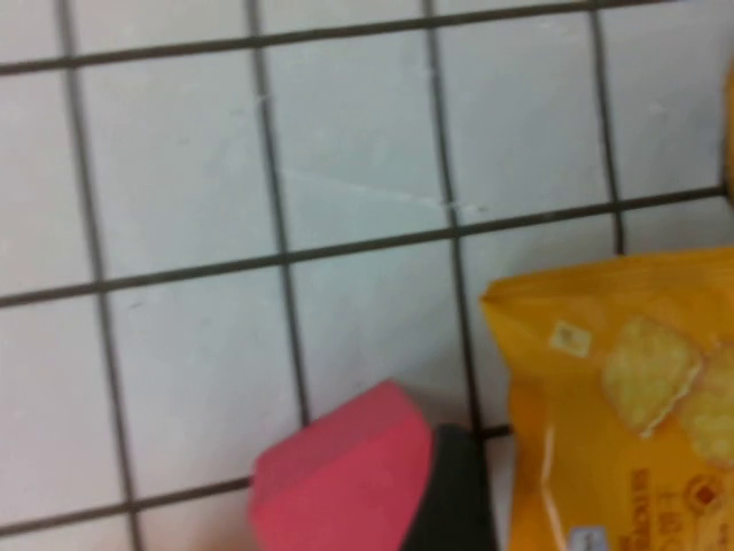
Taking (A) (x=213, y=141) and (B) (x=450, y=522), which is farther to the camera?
(A) (x=213, y=141)

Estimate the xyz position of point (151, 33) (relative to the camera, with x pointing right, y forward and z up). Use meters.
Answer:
(-0.046, 0.153, 0.056)

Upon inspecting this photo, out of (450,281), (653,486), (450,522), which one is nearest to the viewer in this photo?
(450,522)

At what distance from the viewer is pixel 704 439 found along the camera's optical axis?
0.144m

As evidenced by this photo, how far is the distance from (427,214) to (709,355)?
67mm

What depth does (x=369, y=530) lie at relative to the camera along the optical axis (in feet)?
0.413

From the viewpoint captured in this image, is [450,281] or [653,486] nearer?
[653,486]

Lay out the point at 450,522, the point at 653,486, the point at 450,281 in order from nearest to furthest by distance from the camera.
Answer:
the point at 450,522, the point at 653,486, the point at 450,281

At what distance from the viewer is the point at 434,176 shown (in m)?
0.163

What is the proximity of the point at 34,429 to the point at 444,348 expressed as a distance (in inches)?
3.61

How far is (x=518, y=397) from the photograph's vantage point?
152 millimetres

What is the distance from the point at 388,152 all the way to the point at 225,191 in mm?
38

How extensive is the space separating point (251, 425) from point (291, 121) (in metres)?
0.069

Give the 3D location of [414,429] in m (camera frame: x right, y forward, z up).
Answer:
(0.009, 0.127, -0.025)

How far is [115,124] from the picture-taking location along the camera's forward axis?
0.152m

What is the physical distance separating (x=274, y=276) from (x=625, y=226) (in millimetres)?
86

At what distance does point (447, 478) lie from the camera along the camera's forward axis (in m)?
0.095

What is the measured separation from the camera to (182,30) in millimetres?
154

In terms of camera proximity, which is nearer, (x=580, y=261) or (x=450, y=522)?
(x=450, y=522)

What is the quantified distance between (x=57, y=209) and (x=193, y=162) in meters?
0.030

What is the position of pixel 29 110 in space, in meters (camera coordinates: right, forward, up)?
(-0.071, 0.149, 0.038)

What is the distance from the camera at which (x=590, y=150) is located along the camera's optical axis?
17.0cm

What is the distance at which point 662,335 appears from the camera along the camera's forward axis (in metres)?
0.143
